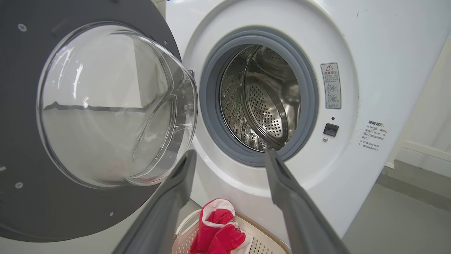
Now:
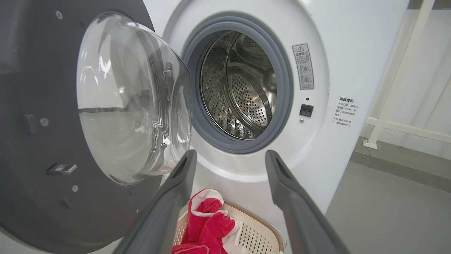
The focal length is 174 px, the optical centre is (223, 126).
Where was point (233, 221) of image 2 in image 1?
[243, 234]
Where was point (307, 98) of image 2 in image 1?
[332, 118]
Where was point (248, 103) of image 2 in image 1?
[264, 113]
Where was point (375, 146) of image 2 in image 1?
[392, 166]
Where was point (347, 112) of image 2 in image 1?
[375, 135]
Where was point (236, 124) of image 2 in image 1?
[251, 133]
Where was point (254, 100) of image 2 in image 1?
[270, 110]
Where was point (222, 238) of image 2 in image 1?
[231, 251]
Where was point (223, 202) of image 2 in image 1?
[235, 214]
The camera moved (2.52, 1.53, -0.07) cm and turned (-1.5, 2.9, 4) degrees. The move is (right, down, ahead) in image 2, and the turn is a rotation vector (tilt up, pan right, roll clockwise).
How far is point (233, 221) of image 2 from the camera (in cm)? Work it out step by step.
Same point in image 1: (243, 234)
Lens distortion: small
With the camera's turn undone = (243, 234) rotated by (1.5, -2.9, -4) degrees = (241, 226)
Disparity in x = 241 - 233 = 8 px, too small to triangulate
Estimated depth ≈ 47.8 cm
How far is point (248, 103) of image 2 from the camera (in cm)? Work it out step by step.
Same point in image 1: (264, 113)
Lens distortion: small
With the camera's turn undone = (264, 113) rotated by (1.5, -2.9, -4) degrees = (254, 106)
Disparity in x = 254 - 248 = 6 px, too small to triangulate
Estimated depth ≈ 78.7 cm
